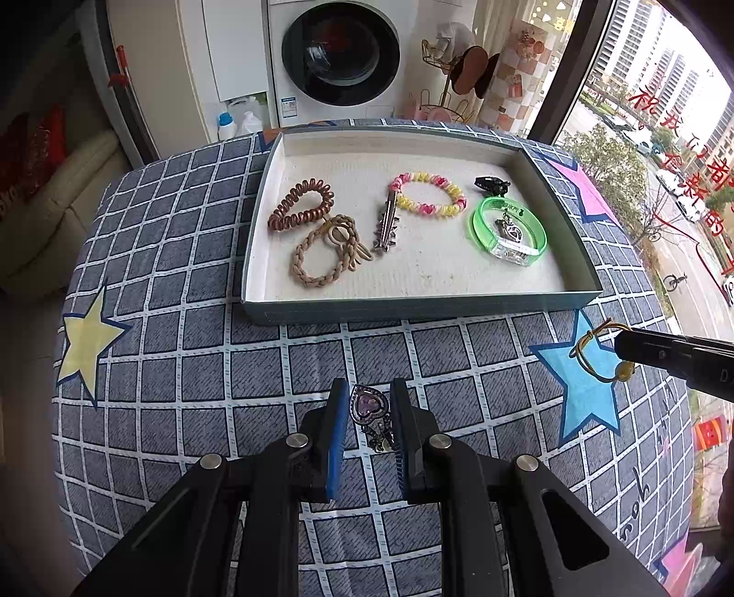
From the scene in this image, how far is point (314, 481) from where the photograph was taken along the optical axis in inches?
2.65

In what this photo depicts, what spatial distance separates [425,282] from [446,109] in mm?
1409

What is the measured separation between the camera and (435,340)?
0.647ft

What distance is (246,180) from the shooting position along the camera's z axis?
25.9 cm

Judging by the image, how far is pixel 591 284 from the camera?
203 millimetres

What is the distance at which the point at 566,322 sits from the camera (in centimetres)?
21.2

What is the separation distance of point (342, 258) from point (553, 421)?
8.14 inches

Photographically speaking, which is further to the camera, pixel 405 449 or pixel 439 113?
pixel 439 113

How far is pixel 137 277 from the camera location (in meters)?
0.202

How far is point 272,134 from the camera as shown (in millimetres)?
292

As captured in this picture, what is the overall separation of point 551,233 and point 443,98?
1.224 metres

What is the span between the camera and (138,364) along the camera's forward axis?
0.557 feet

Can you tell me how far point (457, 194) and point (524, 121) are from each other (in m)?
0.949

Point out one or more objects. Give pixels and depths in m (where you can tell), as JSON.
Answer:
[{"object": "window", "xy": [652, 152]}, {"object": "tray", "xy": [413, 306], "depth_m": 0.179}, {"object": "purple heart pendant", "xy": [367, 409], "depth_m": 0.123}]

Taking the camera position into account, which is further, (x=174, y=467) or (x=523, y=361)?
(x=523, y=361)

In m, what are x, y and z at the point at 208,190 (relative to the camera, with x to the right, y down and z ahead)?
(-0.177, -0.134, 0.251)

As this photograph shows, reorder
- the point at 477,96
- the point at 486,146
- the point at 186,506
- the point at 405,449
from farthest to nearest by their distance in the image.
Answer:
the point at 477,96
the point at 486,146
the point at 405,449
the point at 186,506

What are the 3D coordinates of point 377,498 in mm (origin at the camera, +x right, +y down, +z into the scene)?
(4, 114, 149)
